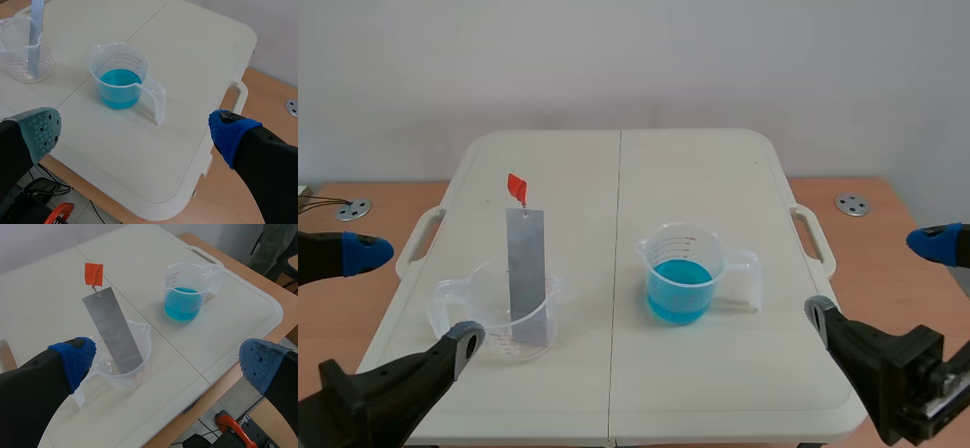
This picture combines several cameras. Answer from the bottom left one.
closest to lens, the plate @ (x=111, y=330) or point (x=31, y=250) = plate @ (x=111, y=330)
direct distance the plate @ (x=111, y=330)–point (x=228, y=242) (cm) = 133
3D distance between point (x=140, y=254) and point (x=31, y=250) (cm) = 38
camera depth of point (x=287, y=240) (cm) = 90
